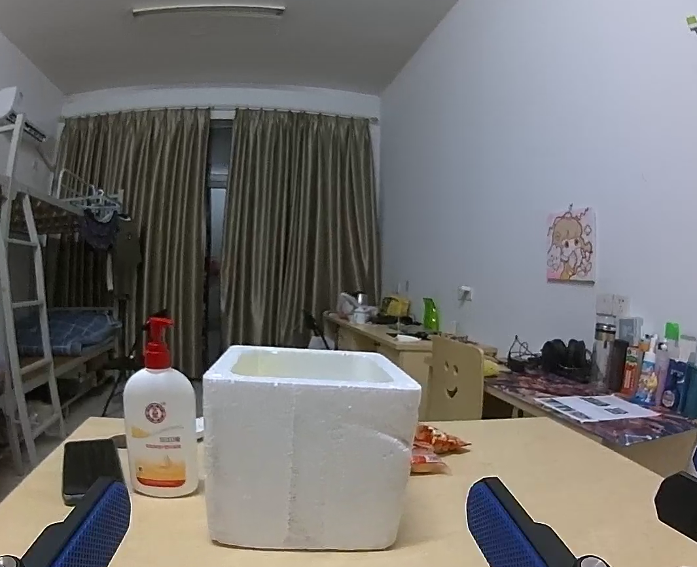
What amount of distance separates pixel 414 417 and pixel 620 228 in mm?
1391

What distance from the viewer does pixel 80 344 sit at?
251.8cm

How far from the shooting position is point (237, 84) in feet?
12.358

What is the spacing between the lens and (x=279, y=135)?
149.74 inches

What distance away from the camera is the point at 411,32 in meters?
2.889

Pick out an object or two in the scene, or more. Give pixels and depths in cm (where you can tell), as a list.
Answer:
- dark phone [92, 468]
- white foam box [311, 453]: 29.9 cm

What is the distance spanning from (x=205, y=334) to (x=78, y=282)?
1407 millimetres

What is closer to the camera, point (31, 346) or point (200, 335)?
point (31, 346)

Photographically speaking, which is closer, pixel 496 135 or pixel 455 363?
pixel 455 363

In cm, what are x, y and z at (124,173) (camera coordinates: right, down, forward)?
(-211.1, -117.0, 341.5)

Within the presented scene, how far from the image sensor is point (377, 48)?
3.185m

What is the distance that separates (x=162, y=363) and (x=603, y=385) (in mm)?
1312

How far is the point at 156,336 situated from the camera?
37.0cm

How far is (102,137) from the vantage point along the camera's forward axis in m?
3.370

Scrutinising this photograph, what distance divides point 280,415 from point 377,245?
3740mm

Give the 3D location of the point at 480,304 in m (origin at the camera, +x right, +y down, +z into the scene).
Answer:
(0.746, 0.095, 2.207)

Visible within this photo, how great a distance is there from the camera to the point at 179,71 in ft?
11.096

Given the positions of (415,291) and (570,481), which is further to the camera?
(415,291)
